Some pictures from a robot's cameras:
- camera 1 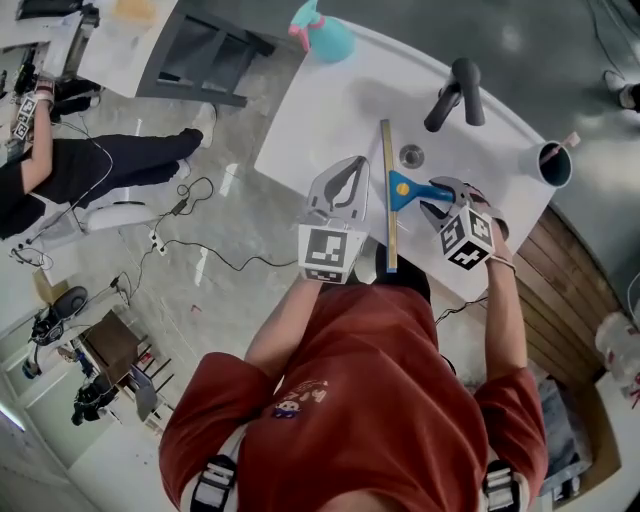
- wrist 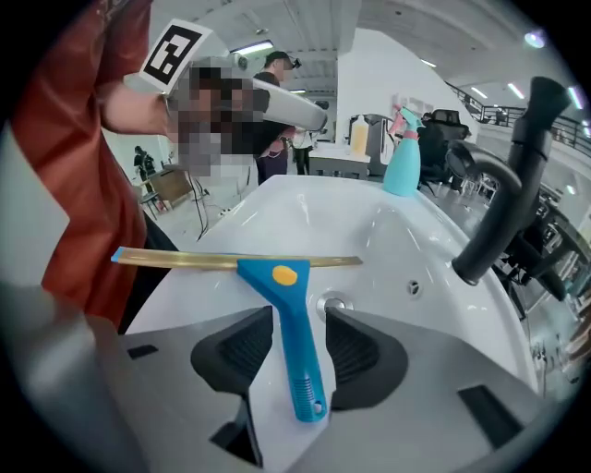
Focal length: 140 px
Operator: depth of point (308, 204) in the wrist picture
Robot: about 12.0 inches
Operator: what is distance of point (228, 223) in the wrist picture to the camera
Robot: about 8.4 inches
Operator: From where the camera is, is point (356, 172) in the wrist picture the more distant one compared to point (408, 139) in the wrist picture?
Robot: yes
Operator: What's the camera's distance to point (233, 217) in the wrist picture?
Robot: about 8.9 inches
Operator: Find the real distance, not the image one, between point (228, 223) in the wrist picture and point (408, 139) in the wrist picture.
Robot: about 16.7 inches
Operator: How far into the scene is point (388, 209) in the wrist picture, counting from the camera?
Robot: about 10.4 inches
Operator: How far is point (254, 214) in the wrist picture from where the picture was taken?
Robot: about 9.5 inches
